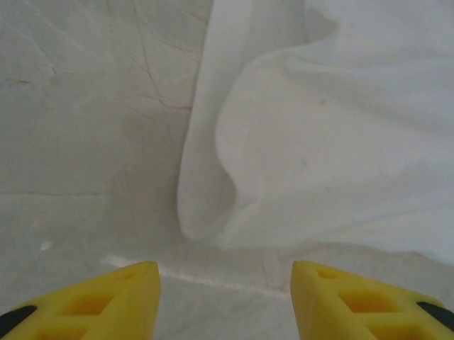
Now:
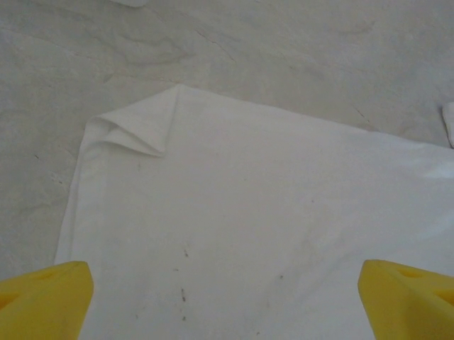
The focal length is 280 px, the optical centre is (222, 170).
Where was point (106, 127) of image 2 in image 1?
out of view
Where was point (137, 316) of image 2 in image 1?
[143, 89]
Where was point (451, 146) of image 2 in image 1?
out of view
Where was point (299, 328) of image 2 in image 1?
[367, 167]
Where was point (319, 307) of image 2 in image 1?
[400, 148]
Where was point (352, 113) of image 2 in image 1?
out of view
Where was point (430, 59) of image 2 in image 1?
out of view
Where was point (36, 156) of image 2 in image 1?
out of view
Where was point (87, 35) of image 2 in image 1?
out of view
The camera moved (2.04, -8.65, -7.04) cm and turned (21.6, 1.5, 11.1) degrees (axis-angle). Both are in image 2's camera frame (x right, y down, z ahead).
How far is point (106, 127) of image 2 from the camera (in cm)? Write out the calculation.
In image 1: out of view, so can't triangulate
Estimated depth ≈ 23.3 cm
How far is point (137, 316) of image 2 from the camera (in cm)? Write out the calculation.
In image 1: (143, 89)
Lens distortion: small
Corrected for the turn = (143, 89) rotated by (-21.6, -1.5, -11.1) degrees = (133, 213)
Parallax in y = 213 - 316 = -103 px
Pixels from centre = 213 - 170 = 43 px
Depth = (focal length · move down - pixels from centre · move ahead) / parallax = (280 · (-8.65) - 43 · (-7.04)) / (-103) = (-2422 - (-302.72)) / (-103) = -2119.28 / (-103) = 20.6 cm
